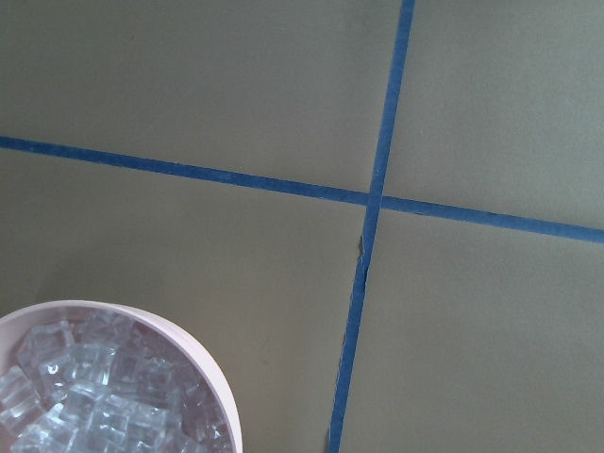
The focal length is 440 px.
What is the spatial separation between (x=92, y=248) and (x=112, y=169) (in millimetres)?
67

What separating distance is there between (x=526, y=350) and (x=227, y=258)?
239 mm

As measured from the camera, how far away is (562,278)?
0.327 meters

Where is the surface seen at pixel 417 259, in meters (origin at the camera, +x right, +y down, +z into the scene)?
(0.088, 0.026, 0.337)

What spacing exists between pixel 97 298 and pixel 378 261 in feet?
0.756

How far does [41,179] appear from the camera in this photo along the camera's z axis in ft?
1.202

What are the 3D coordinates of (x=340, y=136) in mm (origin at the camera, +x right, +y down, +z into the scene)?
(29, -70, 345)

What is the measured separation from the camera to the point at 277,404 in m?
0.342

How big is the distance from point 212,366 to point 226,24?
0.874ft

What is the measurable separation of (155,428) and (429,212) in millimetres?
246

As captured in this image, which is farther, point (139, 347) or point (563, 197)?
point (563, 197)

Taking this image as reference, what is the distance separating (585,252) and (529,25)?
178 millimetres

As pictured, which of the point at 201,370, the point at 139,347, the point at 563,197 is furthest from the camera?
the point at 563,197

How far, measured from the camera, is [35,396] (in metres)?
0.300

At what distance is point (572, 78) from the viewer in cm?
33.1

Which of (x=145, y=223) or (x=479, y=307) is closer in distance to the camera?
(x=479, y=307)

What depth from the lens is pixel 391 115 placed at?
34.2 centimetres

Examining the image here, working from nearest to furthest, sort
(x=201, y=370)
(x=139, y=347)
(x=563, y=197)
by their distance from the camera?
(x=201, y=370), (x=139, y=347), (x=563, y=197)

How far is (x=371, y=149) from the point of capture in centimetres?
34.2

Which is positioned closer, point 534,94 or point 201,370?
point 201,370

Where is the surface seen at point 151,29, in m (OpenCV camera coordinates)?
(-0.126, -0.162, 0.362)

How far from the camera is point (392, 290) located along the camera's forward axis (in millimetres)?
337

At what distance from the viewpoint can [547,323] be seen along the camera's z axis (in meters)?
0.327
